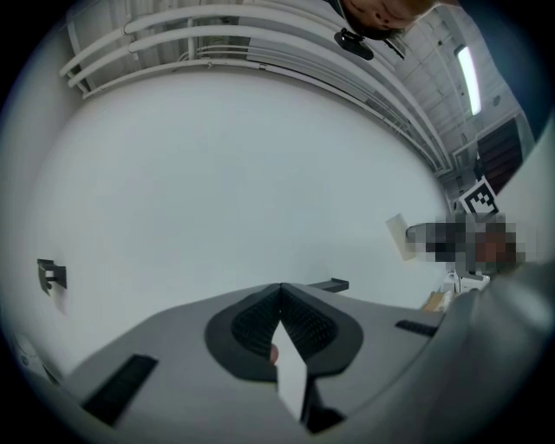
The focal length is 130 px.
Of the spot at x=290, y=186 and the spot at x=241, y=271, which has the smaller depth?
the spot at x=241, y=271

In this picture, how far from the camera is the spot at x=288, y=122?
22.1 inches

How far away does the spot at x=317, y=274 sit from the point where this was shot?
16.2 inches

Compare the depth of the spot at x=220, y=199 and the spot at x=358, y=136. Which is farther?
the spot at x=358, y=136

